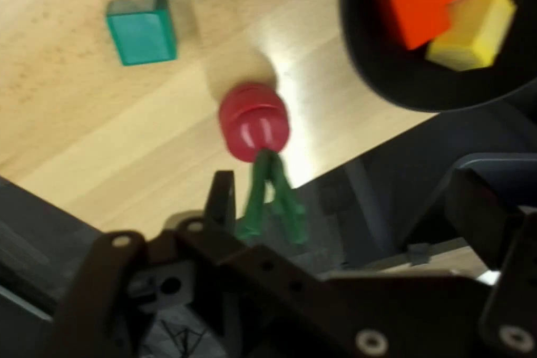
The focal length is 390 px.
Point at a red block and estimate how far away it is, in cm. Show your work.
Pixel: (411, 2)
Edge pixels: (382, 18), (447, 9)
Size in pixels = √((447 − 382)² + (18 − 9)²) = 66 px
Real size ≈ 3.7 cm
Distance = focal length × real size / size in pixels = 390 × 3.7 / 66 = 21.9 cm
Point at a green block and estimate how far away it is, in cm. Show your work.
Pixel: (137, 14)
Edge pixels: (111, 34), (172, 25)
Size in pixels = √((172 − 111)² + (34 − 25)²) = 62 px
Real size ≈ 3.4 cm
Distance = focal length × real size / size in pixels = 390 × 3.4 / 62 = 21.4 cm
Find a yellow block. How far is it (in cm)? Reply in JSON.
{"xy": [465, 47], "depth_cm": 23.0}
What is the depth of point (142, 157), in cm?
32.4
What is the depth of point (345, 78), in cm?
30.1
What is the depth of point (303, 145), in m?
0.346
